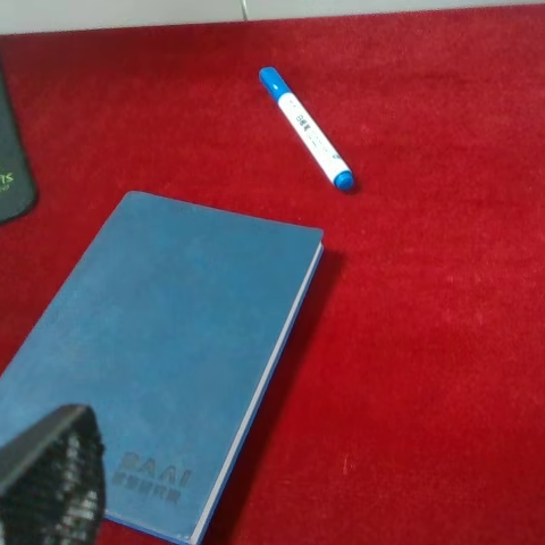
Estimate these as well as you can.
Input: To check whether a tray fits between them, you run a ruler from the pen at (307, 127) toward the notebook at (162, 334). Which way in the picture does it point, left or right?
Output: left
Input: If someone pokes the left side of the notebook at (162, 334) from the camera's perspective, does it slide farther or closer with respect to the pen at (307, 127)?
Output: closer
